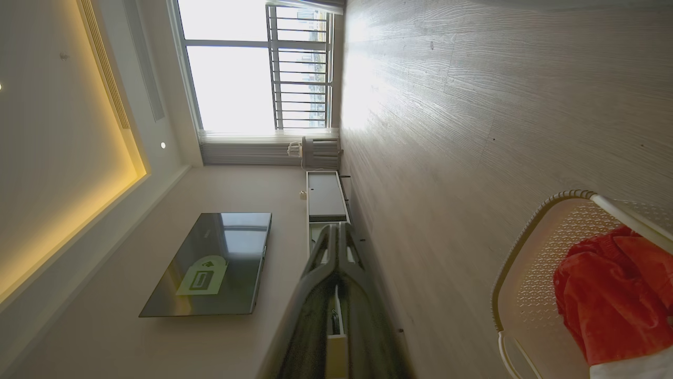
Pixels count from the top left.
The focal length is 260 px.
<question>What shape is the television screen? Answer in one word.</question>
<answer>Rectangular</answer>
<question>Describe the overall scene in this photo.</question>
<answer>This is a sideways view of a bright indoor room with a wood-look floor, pale walls and a ceiling lit by a warm strip of light. A large window lets in daylight, and there is a dark screen on the wall with low furniture nearby. A pale basket holding red and white fabric sits on the floor, and part of a dark gripper reaches into view.</answer>
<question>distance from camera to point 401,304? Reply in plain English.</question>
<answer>It's 146 centimeters away.</answer>
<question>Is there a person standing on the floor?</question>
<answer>No, nobody can be seen in the room.</answer>
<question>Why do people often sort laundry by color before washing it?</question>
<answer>Sorting by color helps stop dye from dark or bright clothes staining lighter ones.</answer>
